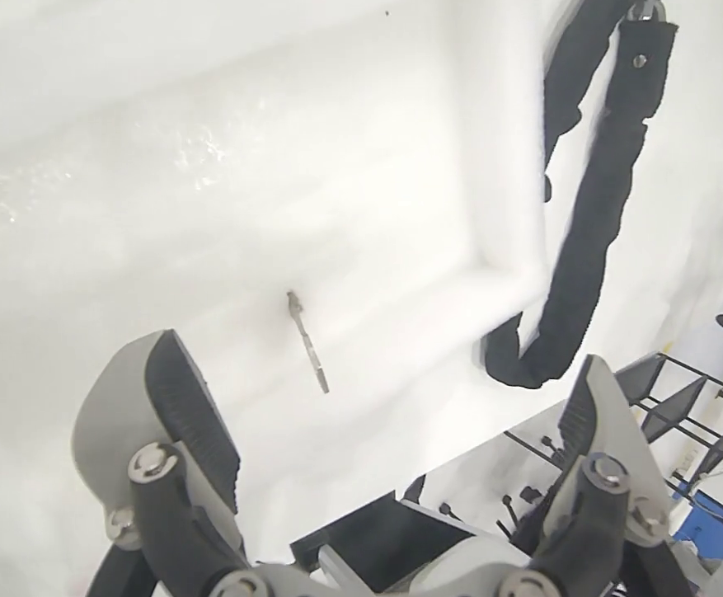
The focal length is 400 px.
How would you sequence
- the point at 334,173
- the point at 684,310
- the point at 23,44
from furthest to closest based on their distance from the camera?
1. the point at 684,310
2. the point at 334,173
3. the point at 23,44

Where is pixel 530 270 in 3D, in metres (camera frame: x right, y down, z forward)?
(0.103, -0.018, 0.237)

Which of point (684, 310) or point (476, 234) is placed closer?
point (476, 234)

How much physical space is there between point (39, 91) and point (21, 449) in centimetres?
13.2

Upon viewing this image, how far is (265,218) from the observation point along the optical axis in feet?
0.51

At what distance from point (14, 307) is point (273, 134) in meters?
0.10

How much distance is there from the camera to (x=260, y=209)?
0.504ft

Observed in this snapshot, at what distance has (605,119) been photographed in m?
0.25

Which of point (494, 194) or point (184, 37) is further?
point (494, 194)

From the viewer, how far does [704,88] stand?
1.002 feet

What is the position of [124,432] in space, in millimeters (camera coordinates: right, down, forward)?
(-53, 30, 86)

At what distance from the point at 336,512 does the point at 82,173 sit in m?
0.25

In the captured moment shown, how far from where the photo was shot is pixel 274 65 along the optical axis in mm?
140

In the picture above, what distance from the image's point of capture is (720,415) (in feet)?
10.67

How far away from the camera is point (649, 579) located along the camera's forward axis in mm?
64

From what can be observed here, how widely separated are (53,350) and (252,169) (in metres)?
0.09

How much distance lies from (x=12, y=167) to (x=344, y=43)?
11.3 cm

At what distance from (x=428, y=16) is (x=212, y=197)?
0.11 m

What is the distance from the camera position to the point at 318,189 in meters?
0.17

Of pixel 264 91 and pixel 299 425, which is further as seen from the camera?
pixel 299 425

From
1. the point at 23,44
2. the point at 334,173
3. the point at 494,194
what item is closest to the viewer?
the point at 23,44

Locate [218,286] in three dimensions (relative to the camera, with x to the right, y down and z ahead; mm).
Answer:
(-56, -5, 159)

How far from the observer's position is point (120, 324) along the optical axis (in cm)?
14.4
